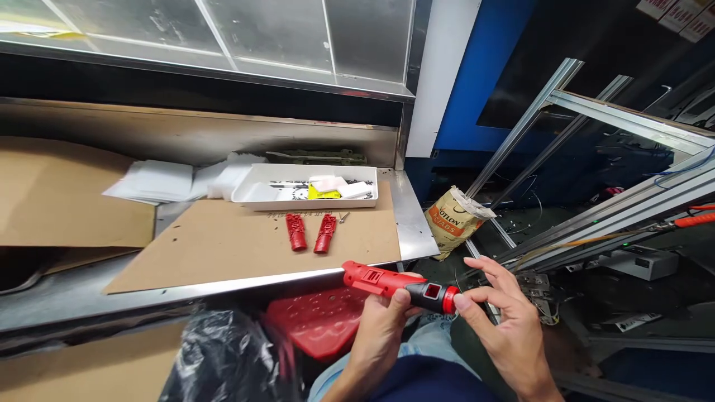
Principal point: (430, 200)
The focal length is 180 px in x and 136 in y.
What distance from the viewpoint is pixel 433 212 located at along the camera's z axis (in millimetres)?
1144

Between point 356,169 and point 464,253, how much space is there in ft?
3.54

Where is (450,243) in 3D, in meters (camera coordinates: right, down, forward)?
(0.130, 0.371, 1.170)

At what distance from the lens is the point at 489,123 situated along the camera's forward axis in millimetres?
854

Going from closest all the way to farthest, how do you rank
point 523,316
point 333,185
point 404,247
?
point 523,316 < point 404,247 < point 333,185

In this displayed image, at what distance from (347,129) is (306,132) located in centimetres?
13.7

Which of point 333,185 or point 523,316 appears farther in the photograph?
point 333,185

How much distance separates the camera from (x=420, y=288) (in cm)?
19.6

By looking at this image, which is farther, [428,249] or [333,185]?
[333,185]

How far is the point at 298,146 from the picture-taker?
652 millimetres

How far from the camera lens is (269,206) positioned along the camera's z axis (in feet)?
1.86

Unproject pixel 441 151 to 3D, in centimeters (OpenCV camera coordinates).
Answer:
(5.7, -33.3, 95.8)

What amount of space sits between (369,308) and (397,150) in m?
0.72

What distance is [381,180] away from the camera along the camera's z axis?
30.38 inches

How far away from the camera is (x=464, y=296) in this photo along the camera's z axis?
17.9 cm

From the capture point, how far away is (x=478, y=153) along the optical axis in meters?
1.02

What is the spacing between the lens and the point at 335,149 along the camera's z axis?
674 mm

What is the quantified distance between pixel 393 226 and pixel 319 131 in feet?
1.67

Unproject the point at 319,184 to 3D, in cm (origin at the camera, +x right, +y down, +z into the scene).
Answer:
(-37.7, -6.8, 61.9)

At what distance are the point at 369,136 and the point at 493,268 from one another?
70.4cm

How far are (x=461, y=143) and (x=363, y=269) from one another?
816 millimetres

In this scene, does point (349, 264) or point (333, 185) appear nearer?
point (349, 264)

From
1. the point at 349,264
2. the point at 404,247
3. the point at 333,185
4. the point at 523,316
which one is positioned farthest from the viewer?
the point at 333,185
